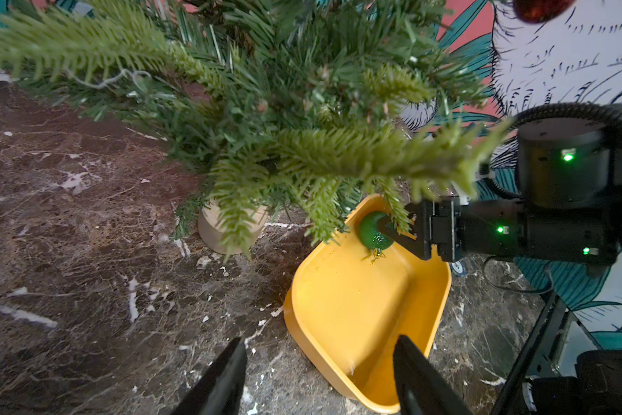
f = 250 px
**Whether the yellow tray at 355,301 is to the gripper's right.
A: No
B: Yes**
B

**How far to go forward till I'm level with the yellow tray at 355,301?
A: 52 mm
B: 97 mm
C: 183 mm
D: 28 mm**
C

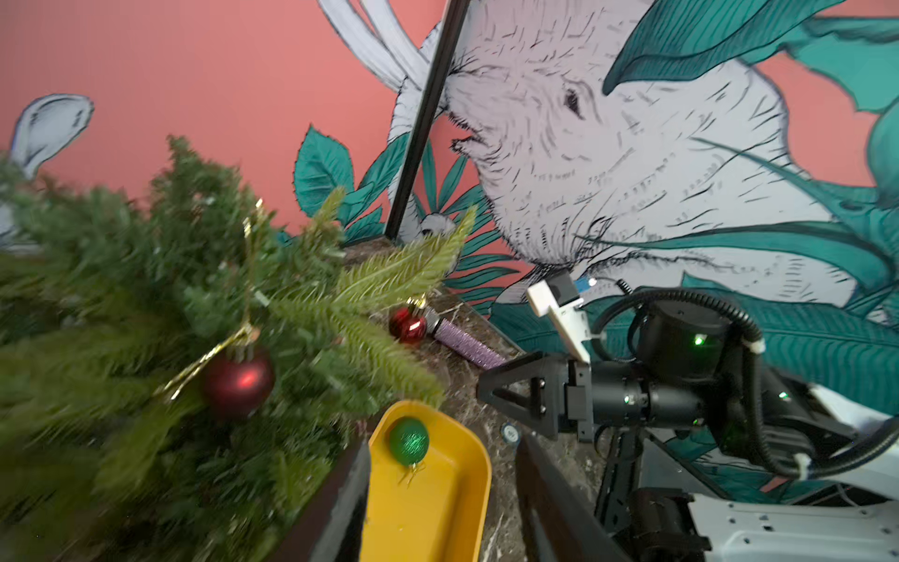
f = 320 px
**Whether the yellow tray at 426,513 is to the gripper's right.
A: Yes
B: No**
B

**How far to go forward till I'm level with the dark-red ornament at 239,383?**
33 mm

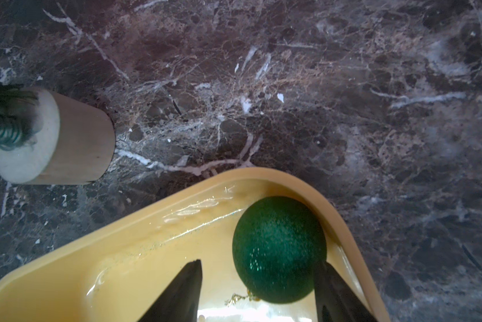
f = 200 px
**Whether the glittery green ornament at 279,244 is to the gripper's right.
A: Yes
B: No**
A

**How far to go forward till I'm level with the glittery green ornament at 279,244?**
11 mm

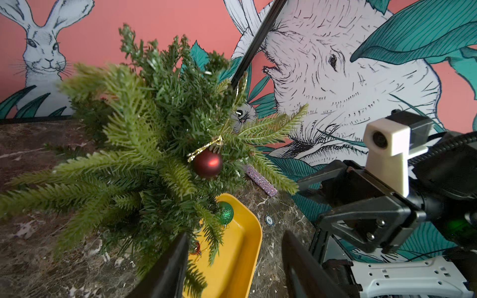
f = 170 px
**Whether the yellow tray at 229,275 is to the gripper's right.
A: No
B: Yes**
A

**How far to go forward till I'm level with the dark-red ball at 207,162?
A: 36 mm
B: 23 mm
C: 56 mm
D: 89 mm**
C

